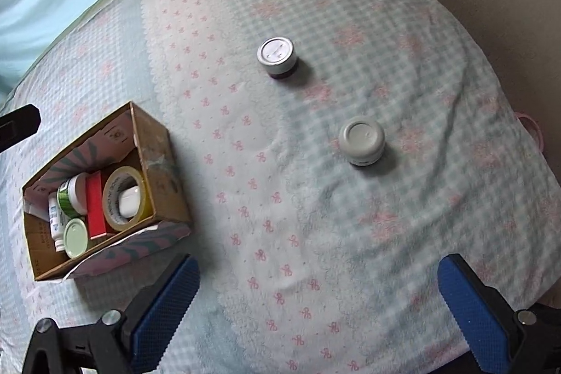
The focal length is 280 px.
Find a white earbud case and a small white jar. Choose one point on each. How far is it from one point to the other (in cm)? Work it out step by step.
White earbud case: pixel (128, 198), depth ≈ 35.7 cm
Small white jar: pixel (361, 141), depth ≈ 32.1 cm
Offset in the image plane ≈ 34.4 cm
Depth offset = 35.7 - 32.1 = 3.6 cm
Straight-line distance = √(offset in the image plane² + depth offset²) = √(34.4² + 3.6²) = 34.6 cm
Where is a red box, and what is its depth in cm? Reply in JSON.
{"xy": [96, 205], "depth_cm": 33.7}
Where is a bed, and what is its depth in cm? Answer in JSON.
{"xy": [407, 253], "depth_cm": 32.0}
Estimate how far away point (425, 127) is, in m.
0.358
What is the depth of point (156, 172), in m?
0.310
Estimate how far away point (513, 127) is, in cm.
35.7
